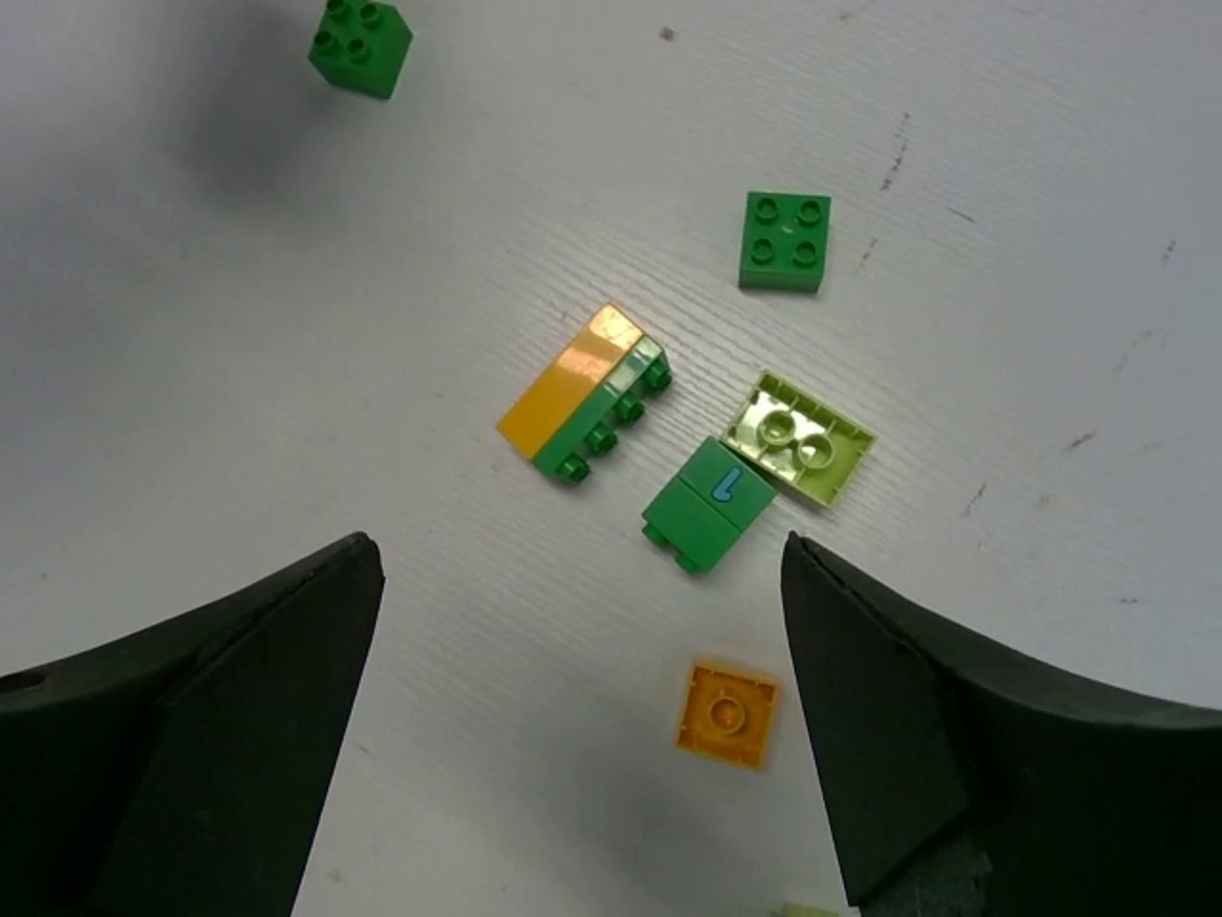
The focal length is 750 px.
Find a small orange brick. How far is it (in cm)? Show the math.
Position in the image: (732, 702)
Edge pixels: (718, 758), (738, 670)
Span in the image = √((738 − 718)² + (758 − 670)²) = 90 px
Physical span ≈ 3.2 cm
Depth = focal length × physical span / span in the image = 750 × 3.2 / 90 = 26.7 cm
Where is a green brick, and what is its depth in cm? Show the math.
Position in the image: (787, 224)
Edge pixels: (781, 290), (787, 196)
Span in the image = √((787 − 781)² + (290 − 196)²) = 94 px
Physical span ≈ 3.5 cm
Depth = focal length × physical span / span in the image = 750 × 3.5 / 94 = 27.9 cm
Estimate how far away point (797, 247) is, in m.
0.277
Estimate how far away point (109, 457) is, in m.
0.339
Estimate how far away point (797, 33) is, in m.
0.307
